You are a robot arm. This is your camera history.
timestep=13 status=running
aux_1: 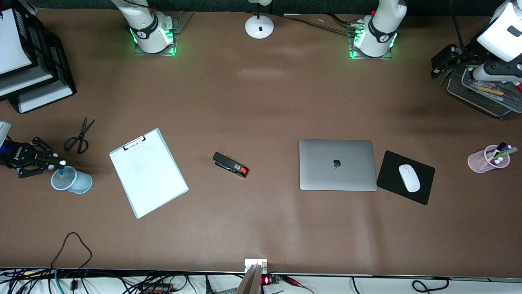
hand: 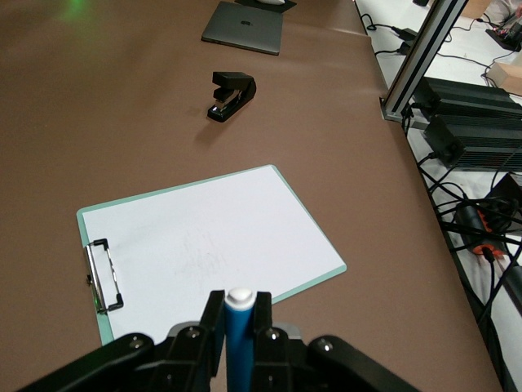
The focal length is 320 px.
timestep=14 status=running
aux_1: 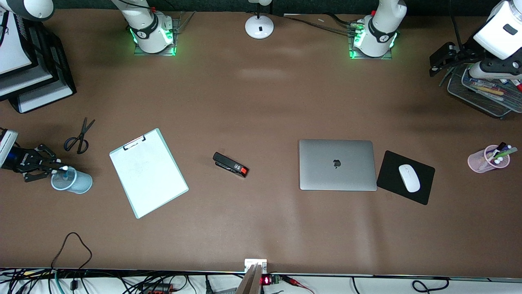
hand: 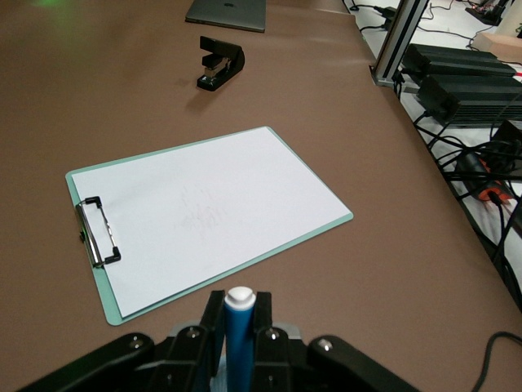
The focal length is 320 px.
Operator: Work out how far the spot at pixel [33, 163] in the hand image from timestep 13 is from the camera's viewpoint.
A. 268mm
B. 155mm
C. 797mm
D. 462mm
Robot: D.
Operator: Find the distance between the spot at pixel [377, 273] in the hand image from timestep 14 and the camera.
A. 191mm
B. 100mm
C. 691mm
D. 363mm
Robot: D.
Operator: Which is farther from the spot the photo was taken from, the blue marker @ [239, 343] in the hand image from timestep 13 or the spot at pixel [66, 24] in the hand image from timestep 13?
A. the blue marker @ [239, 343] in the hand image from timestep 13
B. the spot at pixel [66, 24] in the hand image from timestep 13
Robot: B.
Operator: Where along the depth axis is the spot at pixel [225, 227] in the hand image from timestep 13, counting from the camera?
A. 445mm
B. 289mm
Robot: A.
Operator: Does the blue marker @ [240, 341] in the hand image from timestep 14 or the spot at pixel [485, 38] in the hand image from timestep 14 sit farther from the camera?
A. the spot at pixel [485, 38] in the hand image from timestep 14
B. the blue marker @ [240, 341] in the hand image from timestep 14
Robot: A.
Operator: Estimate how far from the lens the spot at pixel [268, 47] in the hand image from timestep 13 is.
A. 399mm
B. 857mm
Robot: B.
